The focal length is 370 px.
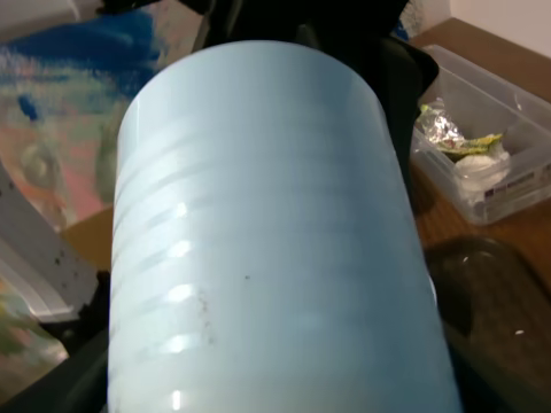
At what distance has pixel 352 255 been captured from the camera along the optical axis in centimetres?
6.2

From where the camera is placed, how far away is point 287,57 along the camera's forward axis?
0.081 meters

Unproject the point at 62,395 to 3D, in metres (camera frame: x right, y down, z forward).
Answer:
(-0.044, 0.039, 0.077)

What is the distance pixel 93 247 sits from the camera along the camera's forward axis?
868 mm

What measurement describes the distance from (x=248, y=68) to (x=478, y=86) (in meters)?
0.563

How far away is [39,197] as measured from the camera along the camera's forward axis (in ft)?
3.231

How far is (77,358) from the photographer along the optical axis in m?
0.086

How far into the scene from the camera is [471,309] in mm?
388

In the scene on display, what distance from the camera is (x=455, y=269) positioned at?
427mm

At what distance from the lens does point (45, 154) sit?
92.2 cm

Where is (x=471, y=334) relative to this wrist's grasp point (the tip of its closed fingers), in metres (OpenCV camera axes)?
(0.197, 0.095, 0.277)

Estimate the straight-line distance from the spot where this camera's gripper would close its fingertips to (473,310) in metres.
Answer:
0.366

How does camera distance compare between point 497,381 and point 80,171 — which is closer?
point 497,381

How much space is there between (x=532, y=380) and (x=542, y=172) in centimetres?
43.2

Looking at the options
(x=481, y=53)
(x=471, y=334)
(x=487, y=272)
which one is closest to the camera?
(x=471, y=334)

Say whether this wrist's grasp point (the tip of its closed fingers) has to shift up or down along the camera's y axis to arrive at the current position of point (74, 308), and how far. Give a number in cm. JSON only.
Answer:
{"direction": "down", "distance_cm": 7.6}

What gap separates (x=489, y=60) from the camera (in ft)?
2.246

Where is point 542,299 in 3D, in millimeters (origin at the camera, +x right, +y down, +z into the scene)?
(268, 94, 365)

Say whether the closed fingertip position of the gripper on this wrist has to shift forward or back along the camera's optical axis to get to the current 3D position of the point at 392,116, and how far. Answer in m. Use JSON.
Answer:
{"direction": "forward", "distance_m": 0.031}

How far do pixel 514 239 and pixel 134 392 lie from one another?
469mm

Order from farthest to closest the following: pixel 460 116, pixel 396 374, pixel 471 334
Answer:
pixel 460 116
pixel 471 334
pixel 396 374

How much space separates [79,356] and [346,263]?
0.067 meters

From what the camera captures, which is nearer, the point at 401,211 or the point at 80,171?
the point at 401,211

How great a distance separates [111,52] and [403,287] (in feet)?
2.966

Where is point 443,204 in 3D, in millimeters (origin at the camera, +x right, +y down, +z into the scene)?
(229, -2, 500)

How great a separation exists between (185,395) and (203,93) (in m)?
0.056
